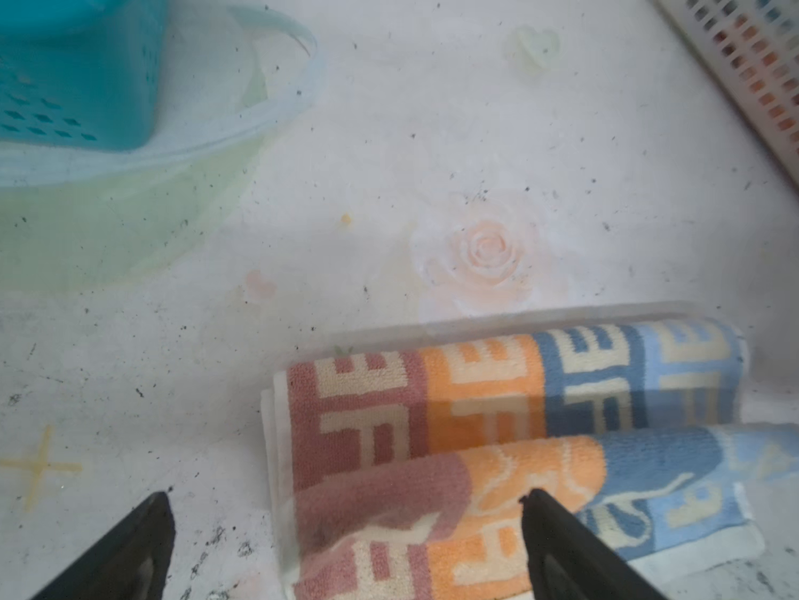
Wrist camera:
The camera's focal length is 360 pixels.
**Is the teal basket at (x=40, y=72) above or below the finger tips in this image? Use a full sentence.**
The teal basket at (x=40, y=72) appears above the finger tips in the image.

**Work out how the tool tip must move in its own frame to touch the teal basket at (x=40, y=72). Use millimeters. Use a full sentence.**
Relative to the jaws and in their own frame, the teal basket at (x=40, y=72) is 102 mm left, 100 mm up and 81 mm forward.

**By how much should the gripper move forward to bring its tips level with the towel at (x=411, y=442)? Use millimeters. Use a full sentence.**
The fingertips would draw even with the towel at (x=411, y=442) after a forward move of 66 mm.

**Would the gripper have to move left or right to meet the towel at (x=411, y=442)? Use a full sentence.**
Relative to the end effector, the towel at (x=411, y=442) falls on the right.

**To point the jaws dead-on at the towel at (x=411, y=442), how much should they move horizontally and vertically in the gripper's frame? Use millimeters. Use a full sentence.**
To line the gripper up with the towel at (x=411, y=442) in its own frame, it should move 30 mm right and 43 mm down.

